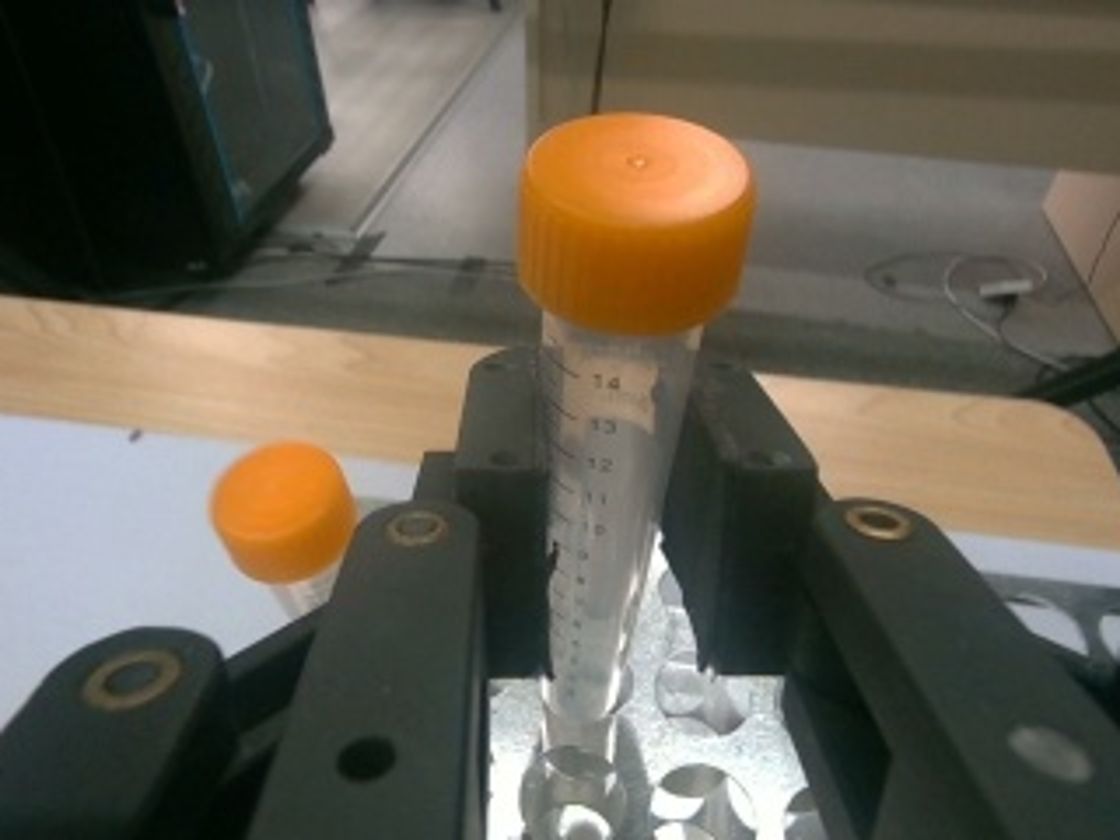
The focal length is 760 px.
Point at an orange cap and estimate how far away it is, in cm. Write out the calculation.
Pixel: (635, 183)
Edge pixels: (522, 212), (748, 237)
Apparent span = sqrt((748 - 522)^2 + (237 - 212)^2) = 227 px
Actual span: about 1.8 cm
Distance from the camera = focal length * actual span / apparent span = 760 * 1.8 / 227 = 6.0 cm
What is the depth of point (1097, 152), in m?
1.235
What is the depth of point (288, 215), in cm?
177.0
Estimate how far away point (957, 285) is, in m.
1.609
